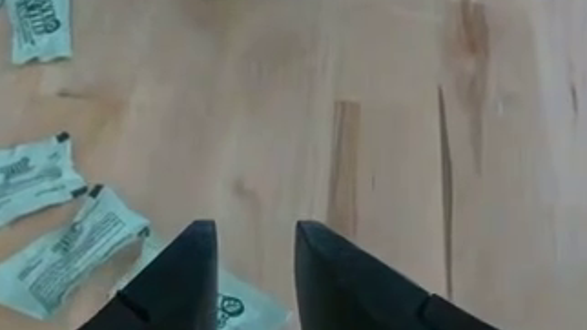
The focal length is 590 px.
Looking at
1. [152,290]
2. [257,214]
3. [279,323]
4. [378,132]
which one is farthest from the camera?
[378,132]

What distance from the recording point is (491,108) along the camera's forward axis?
10.33 inches

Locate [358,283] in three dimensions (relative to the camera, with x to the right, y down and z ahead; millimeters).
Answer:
(9, 16, 84)

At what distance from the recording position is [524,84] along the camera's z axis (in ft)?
0.89

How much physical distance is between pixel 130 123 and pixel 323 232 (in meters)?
0.16

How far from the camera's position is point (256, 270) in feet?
0.72

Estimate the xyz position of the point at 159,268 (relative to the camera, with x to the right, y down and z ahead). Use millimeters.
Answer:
(-19, 15, 83)

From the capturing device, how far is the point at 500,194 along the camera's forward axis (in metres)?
0.24

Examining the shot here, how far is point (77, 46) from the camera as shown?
0.26 metres

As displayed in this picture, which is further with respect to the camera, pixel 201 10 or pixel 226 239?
pixel 201 10

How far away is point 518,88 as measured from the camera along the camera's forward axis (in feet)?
0.88

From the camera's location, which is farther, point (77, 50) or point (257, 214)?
point (77, 50)

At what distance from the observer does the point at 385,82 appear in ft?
0.87

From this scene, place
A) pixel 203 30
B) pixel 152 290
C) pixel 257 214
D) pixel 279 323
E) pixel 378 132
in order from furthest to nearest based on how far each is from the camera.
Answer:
1. pixel 203 30
2. pixel 378 132
3. pixel 257 214
4. pixel 279 323
5. pixel 152 290

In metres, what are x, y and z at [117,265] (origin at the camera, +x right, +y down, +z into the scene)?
(-0.065, 0.037, 0.213)

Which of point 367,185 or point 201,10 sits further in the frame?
point 201,10

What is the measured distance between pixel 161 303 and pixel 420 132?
196mm

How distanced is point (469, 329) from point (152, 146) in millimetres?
188

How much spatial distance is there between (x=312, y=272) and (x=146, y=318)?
0.04 metres

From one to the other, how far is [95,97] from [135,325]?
20.3 centimetres

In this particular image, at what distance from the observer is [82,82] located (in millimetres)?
254

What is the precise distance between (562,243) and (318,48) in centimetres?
12.6

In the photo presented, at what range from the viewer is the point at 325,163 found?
0.798 feet
